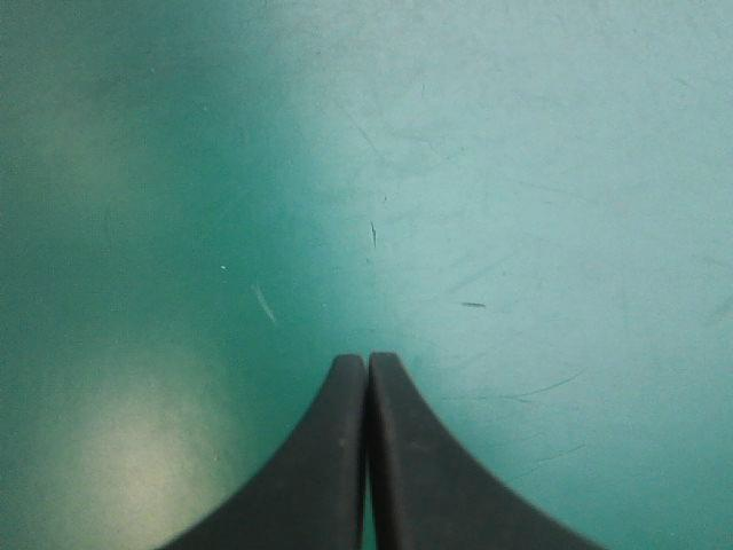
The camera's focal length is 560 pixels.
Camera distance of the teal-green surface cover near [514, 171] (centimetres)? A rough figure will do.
About 25 centimetres.
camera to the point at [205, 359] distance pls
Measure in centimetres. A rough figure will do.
About 24 centimetres.
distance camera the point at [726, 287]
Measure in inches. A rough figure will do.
About 9 inches.
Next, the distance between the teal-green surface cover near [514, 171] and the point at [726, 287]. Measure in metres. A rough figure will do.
About 0.10 metres.
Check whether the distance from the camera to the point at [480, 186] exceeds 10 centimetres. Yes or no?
Yes.
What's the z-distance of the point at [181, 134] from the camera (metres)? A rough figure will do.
About 0.26 metres.
